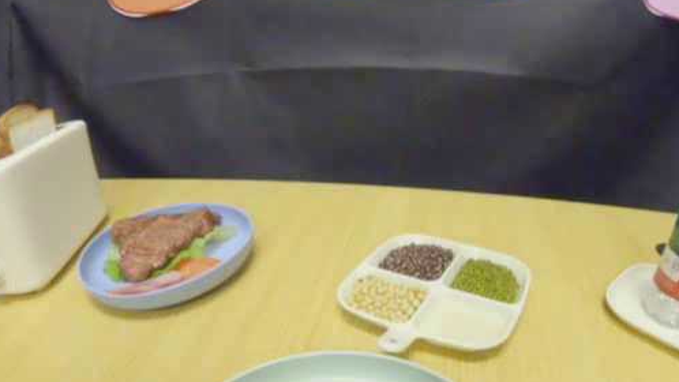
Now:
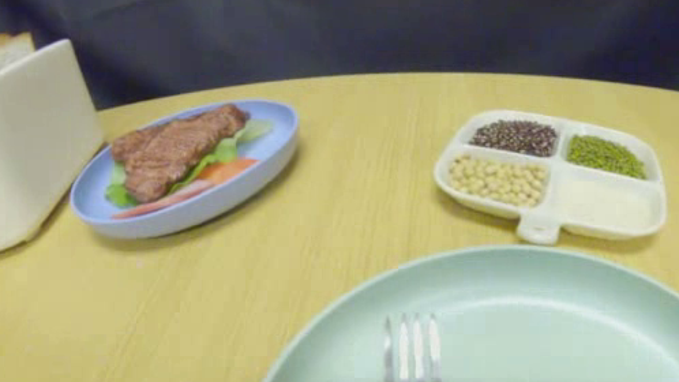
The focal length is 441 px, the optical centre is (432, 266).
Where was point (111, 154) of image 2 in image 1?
[110, 235]
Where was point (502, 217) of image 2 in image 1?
[378, 328]
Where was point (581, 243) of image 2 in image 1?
[434, 351]
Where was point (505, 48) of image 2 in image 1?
[454, 160]
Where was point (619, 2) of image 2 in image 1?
[564, 115]
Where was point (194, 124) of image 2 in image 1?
[175, 222]
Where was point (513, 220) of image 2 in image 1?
[382, 331]
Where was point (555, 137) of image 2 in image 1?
[450, 261]
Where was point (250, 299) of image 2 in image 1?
[194, 367]
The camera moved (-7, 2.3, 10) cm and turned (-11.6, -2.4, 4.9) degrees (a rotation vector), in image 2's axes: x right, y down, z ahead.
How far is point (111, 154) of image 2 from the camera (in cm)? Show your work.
In image 1: (110, 235)
Lens distortion: too large to triangulate
Depth by eye: about 29.3 cm
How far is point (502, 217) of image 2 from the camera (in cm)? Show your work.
In image 1: (378, 328)
Lens distortion: too large to triangulate
Depth by eye: about 27.3 cm
